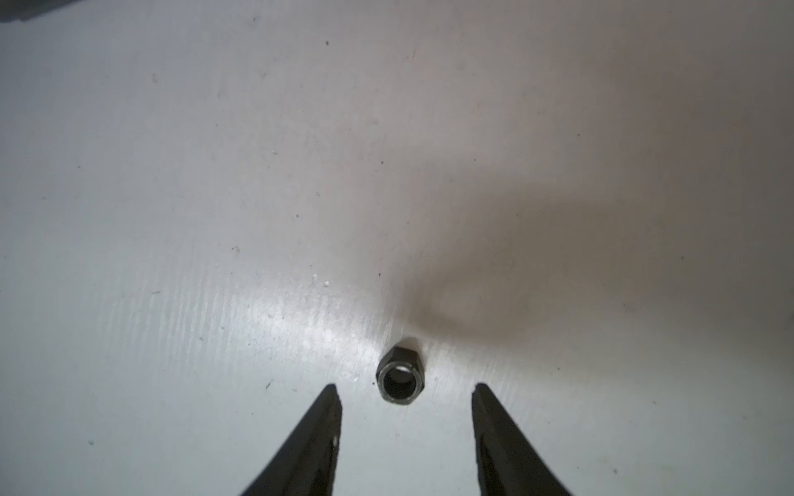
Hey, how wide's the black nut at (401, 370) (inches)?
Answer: 0.9 in
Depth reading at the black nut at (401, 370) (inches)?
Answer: 5.3 in
